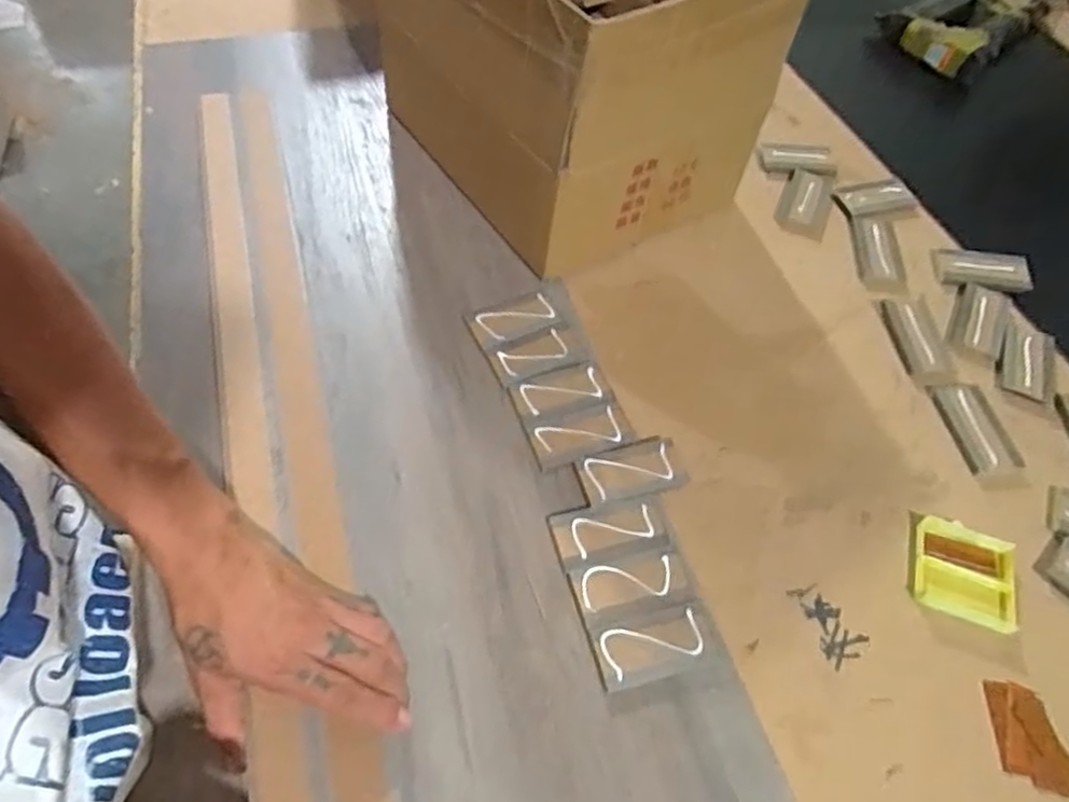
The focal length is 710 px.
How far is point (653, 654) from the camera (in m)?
0.458
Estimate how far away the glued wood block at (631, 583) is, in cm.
48.3
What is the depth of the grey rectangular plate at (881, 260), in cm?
69.2
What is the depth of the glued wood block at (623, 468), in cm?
53.7
